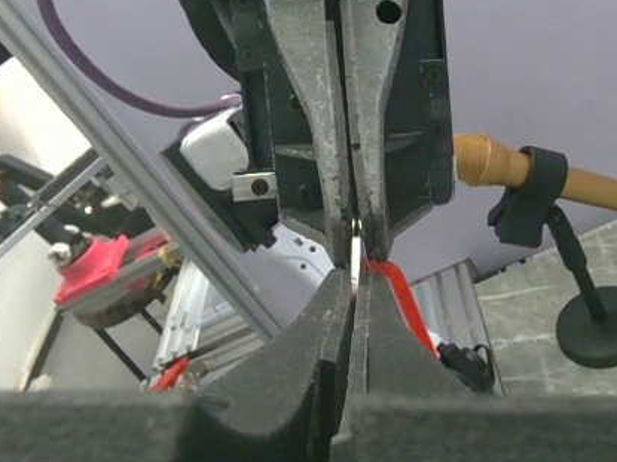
Measured from the camera, the spot at (x=364, y=314) is 113 millimeters away.
Looking through the camera, the spot at (x=94, y=21) is about 735 millimeters away.
From the viewpoint of this photo, the spot at (x=153, y=228) is 1544 millimeters away.
Going straight from the spot at (x=153, y=228) to the spot at (x=427, y=284) covers 810 millimeters.
